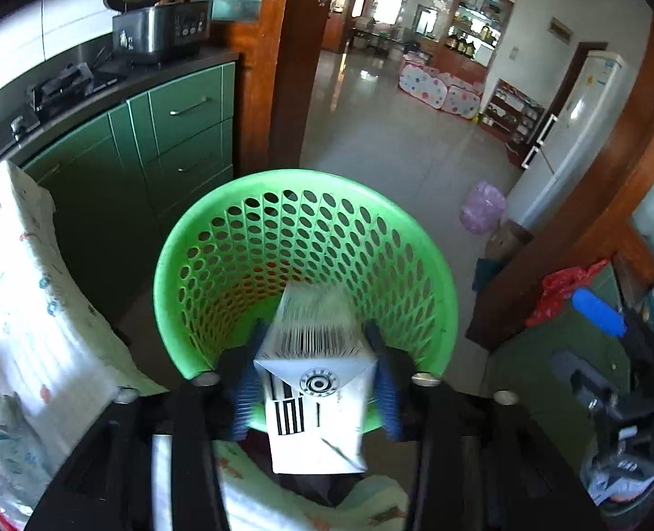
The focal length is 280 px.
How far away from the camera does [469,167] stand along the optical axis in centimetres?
214.9

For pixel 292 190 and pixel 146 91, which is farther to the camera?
pixel 146 91

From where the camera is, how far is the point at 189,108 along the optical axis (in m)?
0.66

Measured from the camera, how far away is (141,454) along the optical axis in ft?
0.15

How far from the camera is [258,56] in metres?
0.69

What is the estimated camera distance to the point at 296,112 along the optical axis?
980 millimetres

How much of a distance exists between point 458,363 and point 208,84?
1.39 meters

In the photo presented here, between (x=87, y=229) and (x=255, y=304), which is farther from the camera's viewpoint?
(x=87, y=229)

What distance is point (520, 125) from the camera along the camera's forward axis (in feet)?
9.17

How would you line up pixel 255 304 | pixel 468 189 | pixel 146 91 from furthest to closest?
pixel 468 189
pixel 146 91
pixel 255 304

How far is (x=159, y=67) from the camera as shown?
0.51m

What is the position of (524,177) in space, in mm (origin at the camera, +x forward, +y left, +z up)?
(1470, -1344, 577)

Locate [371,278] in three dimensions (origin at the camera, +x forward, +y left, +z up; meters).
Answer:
(0.371, -0.059, -0.017)

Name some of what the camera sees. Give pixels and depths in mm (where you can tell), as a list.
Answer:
- patterned cloth (7, 289)
- green perforated waste basket (232, 253): 327 mm
- white milk carton (314, 371): 88 mm

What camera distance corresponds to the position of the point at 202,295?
278mm

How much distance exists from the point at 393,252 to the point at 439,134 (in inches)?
105.83

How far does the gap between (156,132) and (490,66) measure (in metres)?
4.12

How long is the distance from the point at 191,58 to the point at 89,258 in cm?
65.6
